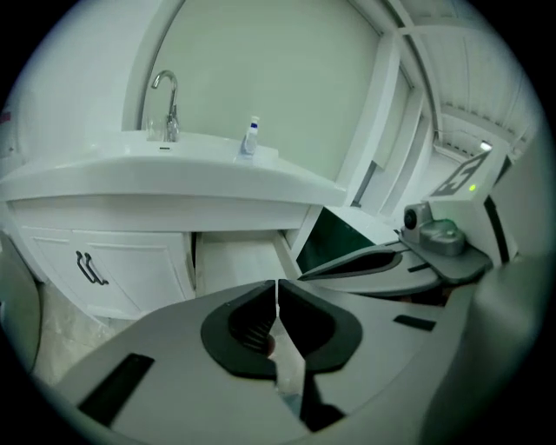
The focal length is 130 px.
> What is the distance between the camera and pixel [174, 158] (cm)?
about 12.5 cm
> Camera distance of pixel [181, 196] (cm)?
about 17.8 cm
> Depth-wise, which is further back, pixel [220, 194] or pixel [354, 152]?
pixel [354, 152]
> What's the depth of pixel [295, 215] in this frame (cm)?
about 31.0 cm
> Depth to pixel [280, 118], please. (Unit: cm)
about 67.5 cm
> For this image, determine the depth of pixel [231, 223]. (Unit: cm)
about 24.7 cm
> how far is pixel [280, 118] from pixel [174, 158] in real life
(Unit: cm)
about 78.3 cm
